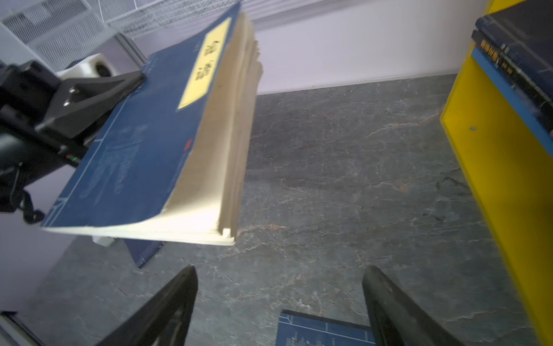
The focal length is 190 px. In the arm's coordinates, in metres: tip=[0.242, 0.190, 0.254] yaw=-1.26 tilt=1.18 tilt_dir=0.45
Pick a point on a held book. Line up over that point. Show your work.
Held book: at (143, 143)
Spot straight below the gripper: (335, 316)
Gap right in the image ≈ -0.089 m
Gap up in the image ≈ 0.080 m
Image right, in the arm's axes = (cos(yaw), sin(yaw)) = (cos(-1.26), sin(-1.26)) = (0.306, -0.952)
Image up, in the arm's axes = (-sin(yaw), cos(yaw)) = (0.952, 0.306)
Move = gap right * image right + gap up * image up = -0.089 * (0.306, -0.952) + 0.080 * (0.952, 0.306) = (0.049, 0.109) m
Goal = tip + move = (0.242, 0.190) + (0.049, 0.109) = (0.291, 0.299) m
Distance to move = sqrt(0.049^2 + 0.109^2) = 0.120 m
Lined up before the move (within 0.02 m)? 0.120 >= 0.02, so no
